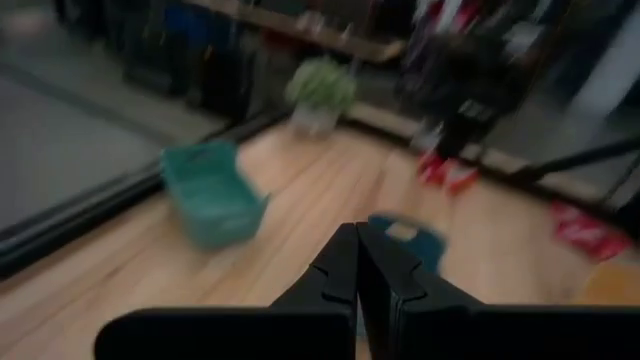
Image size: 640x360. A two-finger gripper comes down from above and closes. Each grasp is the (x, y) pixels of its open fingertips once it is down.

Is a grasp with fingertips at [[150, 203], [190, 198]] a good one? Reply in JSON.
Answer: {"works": true}

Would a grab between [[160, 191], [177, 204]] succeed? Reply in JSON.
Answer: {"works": false, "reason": "too_narrow"}

